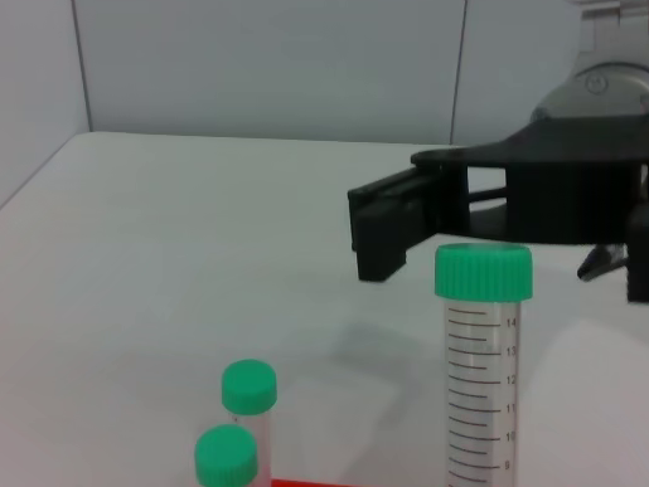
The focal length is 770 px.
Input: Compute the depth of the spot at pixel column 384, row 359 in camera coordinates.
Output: 19.1 inches
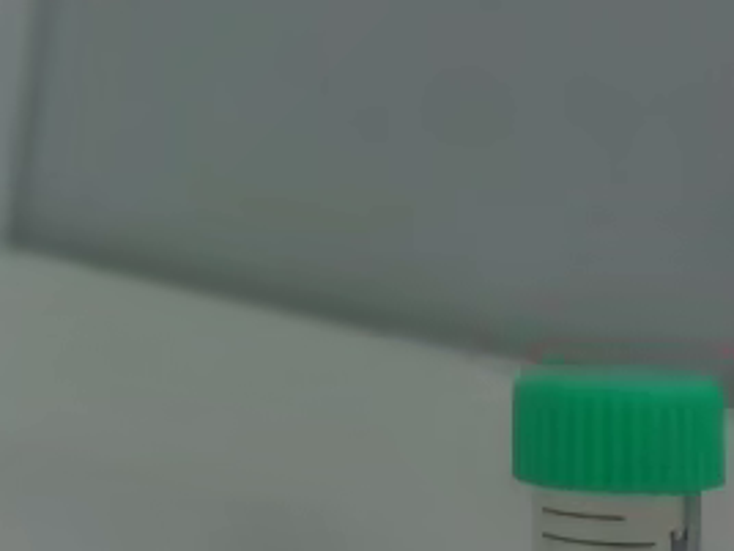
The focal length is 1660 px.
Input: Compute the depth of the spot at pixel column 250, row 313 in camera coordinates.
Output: 33.6 inches
